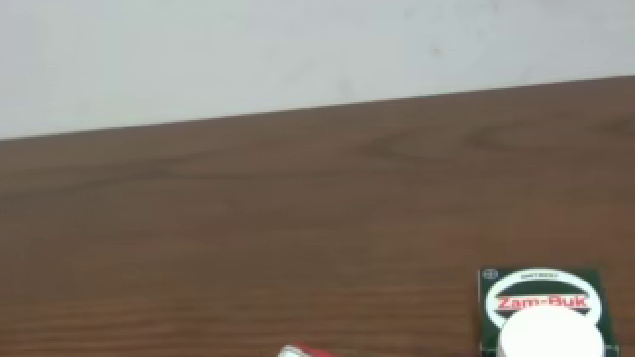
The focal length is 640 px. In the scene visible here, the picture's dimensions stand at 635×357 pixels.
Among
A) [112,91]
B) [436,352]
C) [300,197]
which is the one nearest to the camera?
[436,352]

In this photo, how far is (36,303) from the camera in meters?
0.431

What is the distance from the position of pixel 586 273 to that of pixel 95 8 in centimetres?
48.8

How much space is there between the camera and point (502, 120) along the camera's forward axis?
541 millimetres

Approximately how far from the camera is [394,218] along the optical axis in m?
0.442

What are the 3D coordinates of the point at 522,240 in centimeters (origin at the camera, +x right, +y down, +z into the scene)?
(13.1, 3.9, 39.6)

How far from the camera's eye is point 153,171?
1.871 feet

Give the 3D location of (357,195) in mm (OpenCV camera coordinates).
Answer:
(31, 13, 476)

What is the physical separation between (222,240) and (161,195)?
10.0 cm

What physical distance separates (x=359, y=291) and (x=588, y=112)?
284 mm

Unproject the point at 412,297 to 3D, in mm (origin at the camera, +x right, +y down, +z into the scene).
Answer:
(56, 70, 369)

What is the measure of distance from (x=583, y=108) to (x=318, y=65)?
0.243m

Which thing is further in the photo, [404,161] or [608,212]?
[404,161]

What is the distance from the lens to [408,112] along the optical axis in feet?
1.929

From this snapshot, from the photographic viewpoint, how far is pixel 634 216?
39.6 centimetres

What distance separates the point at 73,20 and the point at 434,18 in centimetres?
33.0

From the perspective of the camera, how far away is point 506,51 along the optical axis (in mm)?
577

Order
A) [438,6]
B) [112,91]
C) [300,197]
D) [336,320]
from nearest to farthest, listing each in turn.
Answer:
[336,320] < [300,197] < [438,6] < [112,91]

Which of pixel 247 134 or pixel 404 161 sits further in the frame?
pixel 247 134

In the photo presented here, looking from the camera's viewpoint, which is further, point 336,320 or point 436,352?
point 336,320

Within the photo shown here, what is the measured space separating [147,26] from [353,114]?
20.5cm

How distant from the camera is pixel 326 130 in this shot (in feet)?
1.915

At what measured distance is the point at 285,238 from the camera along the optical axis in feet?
1.463
